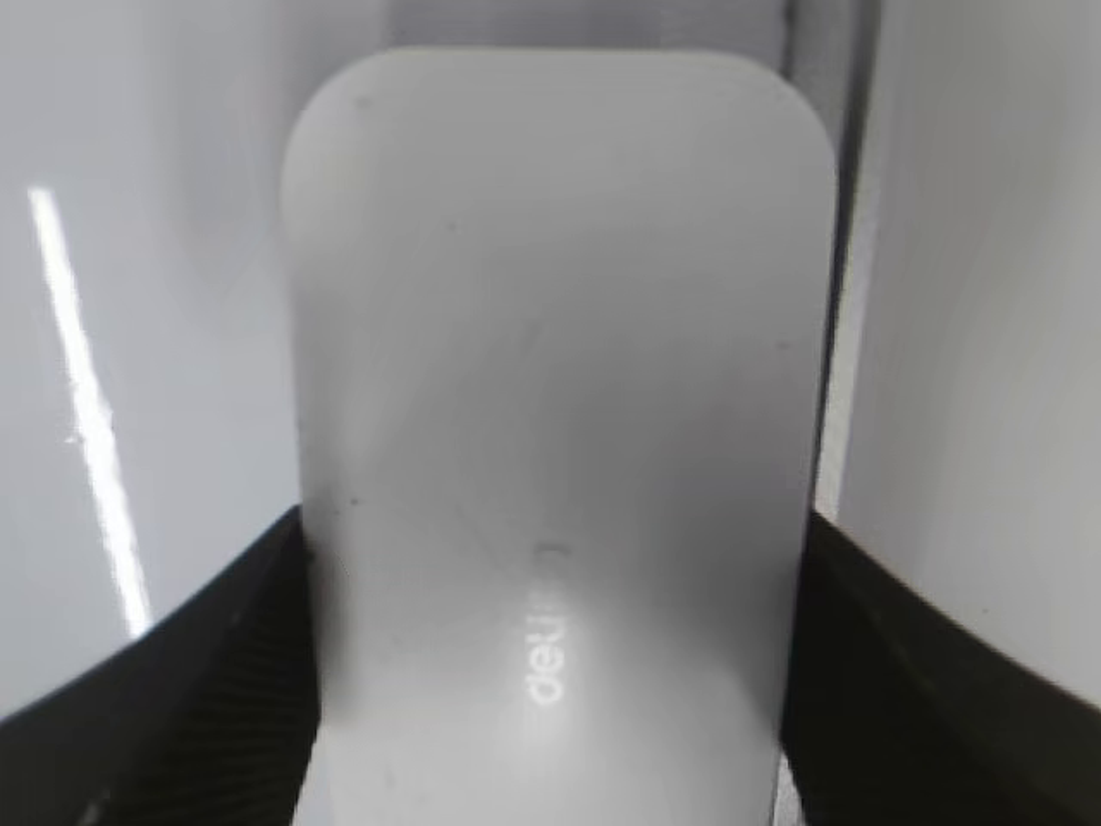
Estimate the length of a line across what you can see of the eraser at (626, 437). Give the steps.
True size ≈ 6.1 cm
Edges: (301, 437), (814, 437)
Apparent size = 814 − 301 = 513 px
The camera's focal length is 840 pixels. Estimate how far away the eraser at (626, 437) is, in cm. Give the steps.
Distance from the camera = focal length × true size ÷ apparent size = 840 × 6.1 ÷ 513 = 10.0 cm
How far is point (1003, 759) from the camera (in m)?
0.063
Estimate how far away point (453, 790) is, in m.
0.112
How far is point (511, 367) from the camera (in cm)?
9.9
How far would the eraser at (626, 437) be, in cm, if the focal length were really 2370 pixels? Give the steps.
Distance from the camera = focal length × true size ÷ apparent size = 2370 × 6.1 ÷ 513 = 28.2 cm
